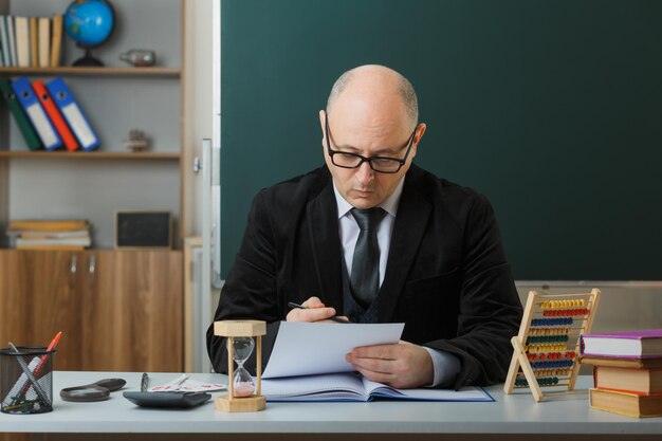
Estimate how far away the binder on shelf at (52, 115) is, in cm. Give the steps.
Edge pixels: (35, 79), (74, 151)
Real size: about 41.3 cm
Apparent size = sqrt((74 - 35)^2 + (151 - 79)^2) = 82 px
Focal length: about 850 px
Distance = focal length * real size / apparent size = 850 * 41.3 / 82 = 428.1 cm
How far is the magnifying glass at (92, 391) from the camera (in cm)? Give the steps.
Edge pixels: (60, 398), (126, 383)
Real size: about 12.8 cm
Apparent size = sqrt((126 - 60)^2 + (398 - 383)^2) = 68 px
Distance = focal length * real size / apparent size = 850 * 12.8 / 68 = 160.0 cm
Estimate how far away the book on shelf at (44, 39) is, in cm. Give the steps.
Edge pixels: (44, 17), (44, 67)
Real size: about 25.5 cm
Apparent size = 67 - 17 = 50 px
Distance = focal length * real size / apparent size = 850 * 25.5 / 50 = 433.5 cm
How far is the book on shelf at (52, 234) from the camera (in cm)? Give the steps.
Edge pixels: (16, 235), (89, 234)
Real size: about 36.6 cm
Apparent size = sqrt((89 - 16)^2 + (235 - 234)^2) = 73 px
Distance = focal length * real size / apparent size = 850 * 36.6 / 73 = 426.2 cm
